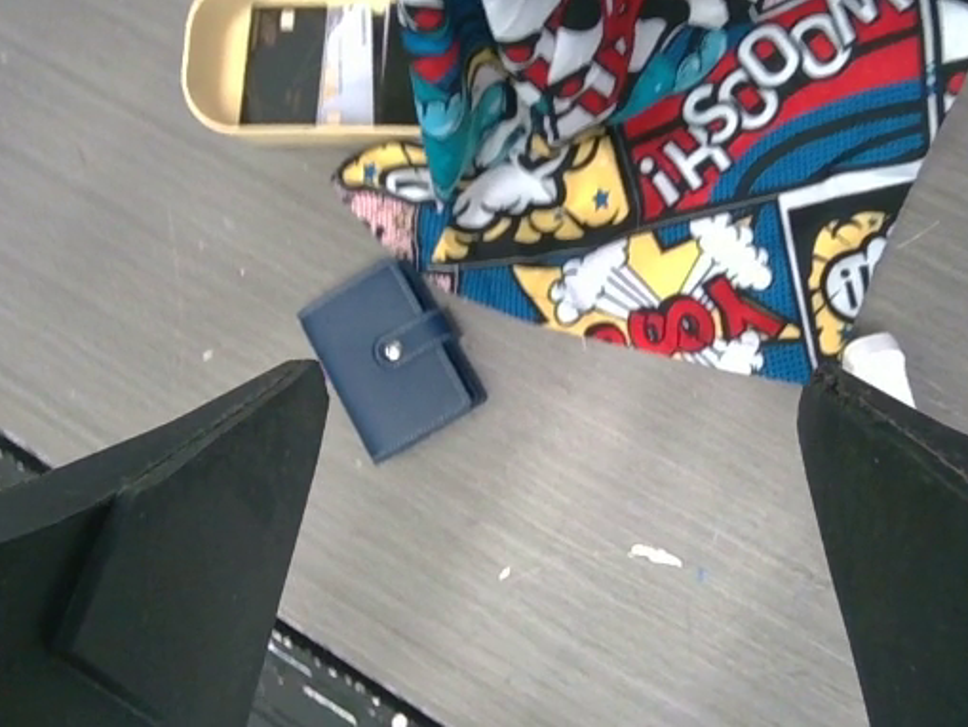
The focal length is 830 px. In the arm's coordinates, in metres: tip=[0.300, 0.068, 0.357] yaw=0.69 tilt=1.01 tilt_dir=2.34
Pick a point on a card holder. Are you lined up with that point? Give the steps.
Card holder: pixel (383, 335)
Where the gripper would land, going straight down: (633, 389)
Error right in the picture ≈ -0.148 m
Error up in the picture ≈ 0.031 m
Picture right, in the arm's axes = (cos(yaw), sin(yaw)) = (cos(0.69), sin(0.69)) = (0.771, 0.637)
Picture up, in the arm's axes = (-sin(yaw), cos(yaw)) = (-0.637, 0.771)
Move = error right × picture right + error up × picture up = -0.148 × (0.771, 0.637) + 0.031 × (-0.637, 0.771) = (-0.134, -0.070) m
Goal = tip + move = (0.300, 0.068) + (-0.134, -0.070) = (0.166, -0.002) m
Length of the move = √((-0.134)² + (-0.070)²) = 0.151 m
Lined up (within 0.02 m)? 0.151 ≥ 0.02, so no
